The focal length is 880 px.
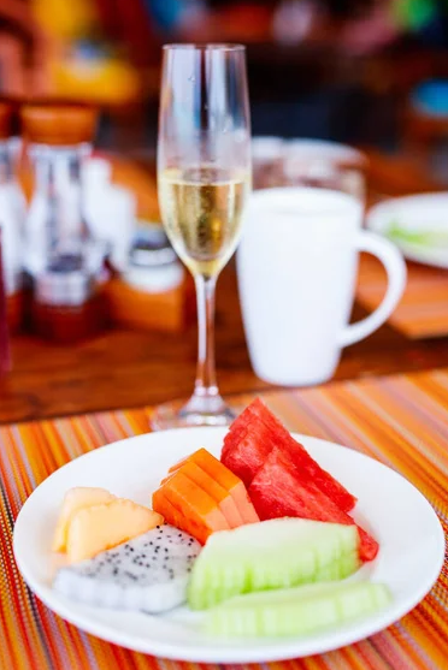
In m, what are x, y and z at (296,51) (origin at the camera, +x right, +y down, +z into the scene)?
(0.34, -1.32, 4.11)

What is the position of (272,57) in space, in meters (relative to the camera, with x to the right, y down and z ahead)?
(0.23, -1.29, 4.10)

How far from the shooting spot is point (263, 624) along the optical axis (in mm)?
458

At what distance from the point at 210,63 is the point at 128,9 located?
139 inches

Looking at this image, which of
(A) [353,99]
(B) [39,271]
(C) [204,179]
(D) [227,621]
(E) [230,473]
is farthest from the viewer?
(A) [353,99]

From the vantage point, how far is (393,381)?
890mm

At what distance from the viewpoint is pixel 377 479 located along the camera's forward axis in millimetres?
629

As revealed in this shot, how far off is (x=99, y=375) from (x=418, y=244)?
1.76ft

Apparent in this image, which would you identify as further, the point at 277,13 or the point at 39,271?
the point at 277,13

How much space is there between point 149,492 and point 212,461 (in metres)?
0.08

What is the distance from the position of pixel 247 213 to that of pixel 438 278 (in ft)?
1.38

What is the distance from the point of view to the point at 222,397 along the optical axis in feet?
2.81

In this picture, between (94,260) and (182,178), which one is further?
(94,260)

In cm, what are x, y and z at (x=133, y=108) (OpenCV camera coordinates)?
(-42, -104, 404)

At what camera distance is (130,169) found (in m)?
1.82

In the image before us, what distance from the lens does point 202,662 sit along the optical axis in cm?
47

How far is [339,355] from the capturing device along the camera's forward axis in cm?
94

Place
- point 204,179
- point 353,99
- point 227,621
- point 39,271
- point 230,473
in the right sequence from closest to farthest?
point 227,621
point 230,473
point 204,179
point 39,271
point 353,99

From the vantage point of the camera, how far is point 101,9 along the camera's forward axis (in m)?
4.02

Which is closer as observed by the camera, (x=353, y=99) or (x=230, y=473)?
(x=230, y=473)

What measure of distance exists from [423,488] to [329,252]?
0.27m

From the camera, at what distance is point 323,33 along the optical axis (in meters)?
4.18

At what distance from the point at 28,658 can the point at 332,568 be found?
0.18 metres
